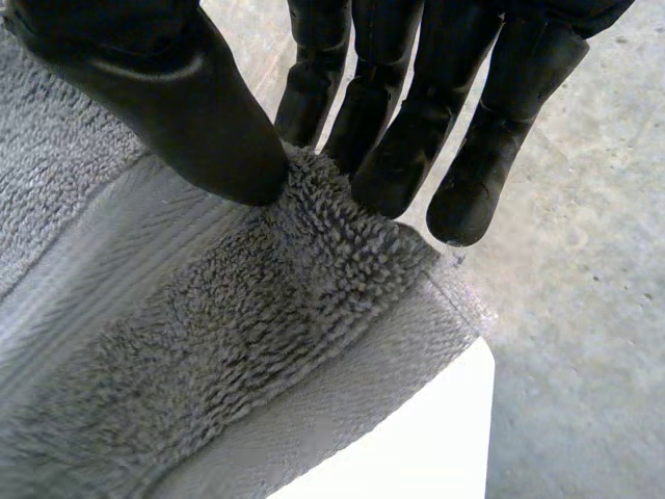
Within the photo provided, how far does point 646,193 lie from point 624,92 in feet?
0.477

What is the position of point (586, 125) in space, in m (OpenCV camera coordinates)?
(0.364, -0.171, 0.574)

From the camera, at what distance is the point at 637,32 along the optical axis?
520 millimetres

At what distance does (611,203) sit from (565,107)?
0.510 feet

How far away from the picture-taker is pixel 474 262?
70.2 centimetres

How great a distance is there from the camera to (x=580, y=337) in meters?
0.673

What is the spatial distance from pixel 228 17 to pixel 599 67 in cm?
59.9

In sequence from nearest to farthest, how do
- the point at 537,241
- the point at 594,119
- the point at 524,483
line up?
the point at 594,119 → the point at 537,241 → the point at 524,483

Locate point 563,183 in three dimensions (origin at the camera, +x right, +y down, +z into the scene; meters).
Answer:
(0.351, -0.094, 0.608)

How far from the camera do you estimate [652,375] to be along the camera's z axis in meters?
0.650

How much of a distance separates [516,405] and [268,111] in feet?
2.359

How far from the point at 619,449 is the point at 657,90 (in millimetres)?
594

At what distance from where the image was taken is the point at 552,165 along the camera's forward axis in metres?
0.607

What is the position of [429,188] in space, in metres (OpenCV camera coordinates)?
(0.170, -0.097, 0.689)

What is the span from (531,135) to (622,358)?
392 millimetres

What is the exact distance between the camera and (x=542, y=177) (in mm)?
617

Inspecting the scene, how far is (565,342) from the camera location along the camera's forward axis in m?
0.686

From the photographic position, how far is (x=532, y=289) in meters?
0.678

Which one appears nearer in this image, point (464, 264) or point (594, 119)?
point (594, 119)

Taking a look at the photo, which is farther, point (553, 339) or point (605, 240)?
point (553, 339)

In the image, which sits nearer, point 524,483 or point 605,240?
point 605,240

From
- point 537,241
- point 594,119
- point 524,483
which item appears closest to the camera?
point 594,119

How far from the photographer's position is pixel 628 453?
70.9 cm
